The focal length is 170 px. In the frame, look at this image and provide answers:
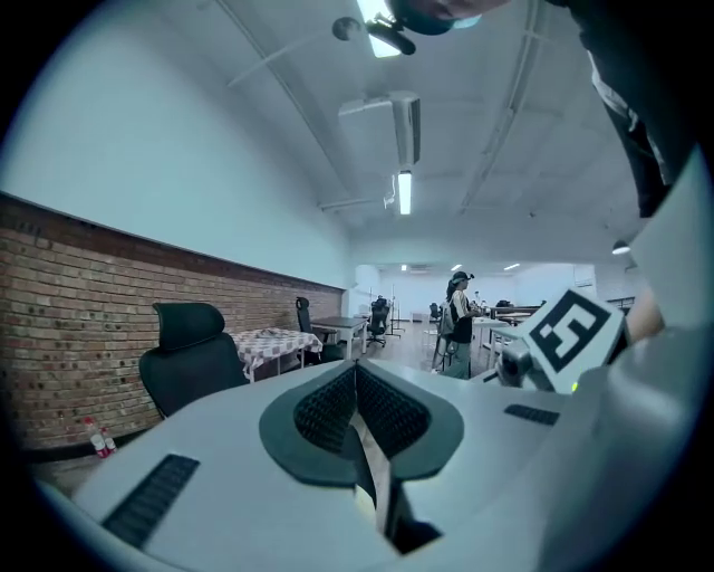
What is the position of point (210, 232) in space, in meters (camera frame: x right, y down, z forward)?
(-1.129, -0.373, 1.073)

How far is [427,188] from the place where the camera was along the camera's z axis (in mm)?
2991

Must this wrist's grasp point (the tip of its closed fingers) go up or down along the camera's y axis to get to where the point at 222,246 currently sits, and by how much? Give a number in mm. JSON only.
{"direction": "up", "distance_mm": 336}

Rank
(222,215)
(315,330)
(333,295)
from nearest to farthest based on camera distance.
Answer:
(222,215) < (315,330) < (333,295)

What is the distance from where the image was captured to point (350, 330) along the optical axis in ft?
8.172

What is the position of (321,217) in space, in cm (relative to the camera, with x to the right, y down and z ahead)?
(-55.9, -113.3, 290.5)

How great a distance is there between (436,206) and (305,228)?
3.117m

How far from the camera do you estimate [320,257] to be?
291.1 centimetres

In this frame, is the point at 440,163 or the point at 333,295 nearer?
the point at 440,163

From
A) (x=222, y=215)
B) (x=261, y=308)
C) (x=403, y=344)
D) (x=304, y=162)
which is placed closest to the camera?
(x=222, y=215)

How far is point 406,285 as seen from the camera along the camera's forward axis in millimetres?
6023

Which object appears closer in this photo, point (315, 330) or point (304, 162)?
point (304, 162)

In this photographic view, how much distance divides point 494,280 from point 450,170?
14.674ft

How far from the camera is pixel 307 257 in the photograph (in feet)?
8.172

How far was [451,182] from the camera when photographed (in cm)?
272.5

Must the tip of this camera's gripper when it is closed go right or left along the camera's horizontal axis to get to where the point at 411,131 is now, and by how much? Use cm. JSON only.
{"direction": "right", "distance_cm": 58.2}

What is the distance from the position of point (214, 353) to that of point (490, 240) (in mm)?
5099

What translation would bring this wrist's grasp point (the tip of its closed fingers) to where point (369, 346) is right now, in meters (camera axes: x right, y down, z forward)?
(0.412, 1.605, 3.873)

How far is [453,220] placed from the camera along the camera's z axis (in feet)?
12.346

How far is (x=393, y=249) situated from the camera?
163.56 inches

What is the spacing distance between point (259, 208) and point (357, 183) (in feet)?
6.552

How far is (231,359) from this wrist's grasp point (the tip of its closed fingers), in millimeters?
843

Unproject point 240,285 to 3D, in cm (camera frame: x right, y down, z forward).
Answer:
(-113.8, 5.6, 152.1)

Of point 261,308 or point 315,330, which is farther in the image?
point 315,330

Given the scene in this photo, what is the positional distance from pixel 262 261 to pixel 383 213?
3.300 m

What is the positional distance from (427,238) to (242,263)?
3943 mm

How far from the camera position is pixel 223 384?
1.690ft
